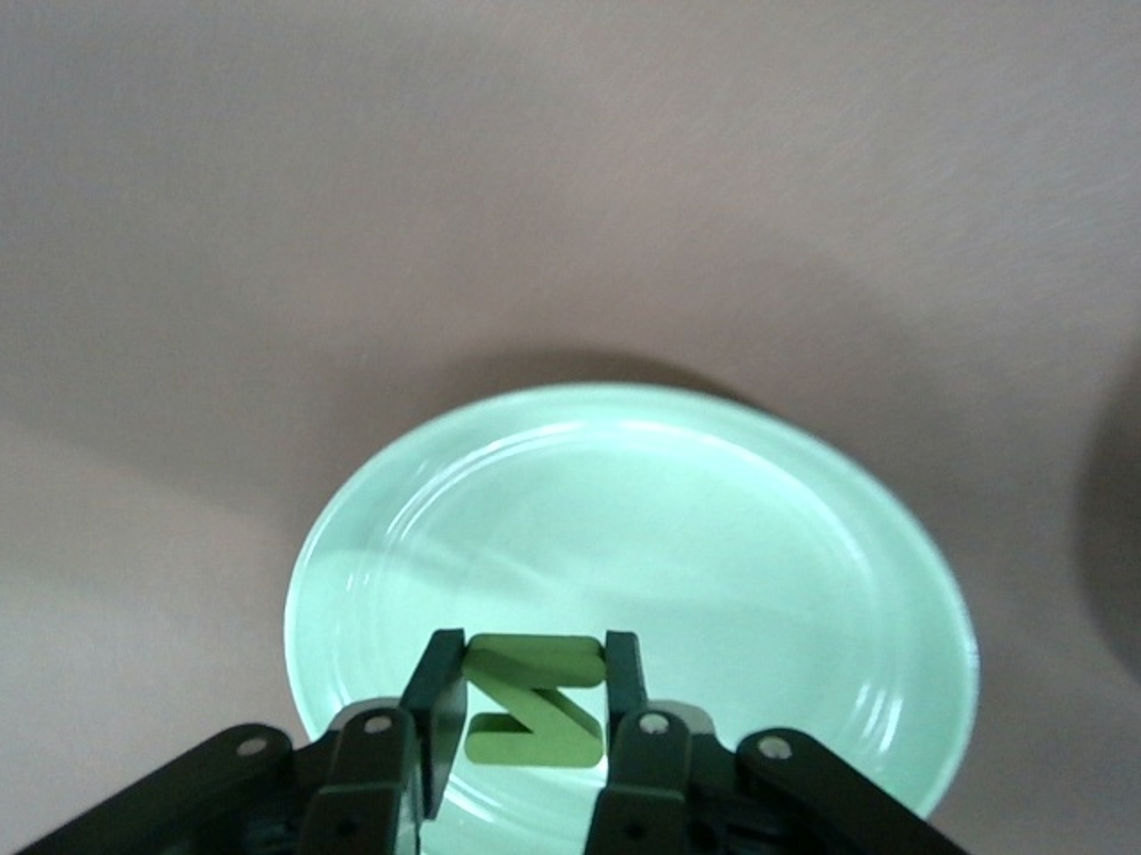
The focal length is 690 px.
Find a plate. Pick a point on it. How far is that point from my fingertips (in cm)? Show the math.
Where the fingertips would meet: pixel (532, 696), depth ≈ 16.4 cm
Plate: pixel (787, 597), depth ≈ 20.3 cm
Ahead = object depth - fingertip depth = 20.3 - 16.4 = 3.9 cm
Right of the fingertips ≈ 7.3 cm
Down from the fingertips ≈ -1.4 cm
Straight-line distance = sqrt(ahead^2 + right^2 + down^2) = sqrt(3.9^2 + 7.3^2 + (-1.4)^2) = 8.4 cm
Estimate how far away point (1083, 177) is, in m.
0.16
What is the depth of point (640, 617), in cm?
21.3
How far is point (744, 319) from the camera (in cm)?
17.9
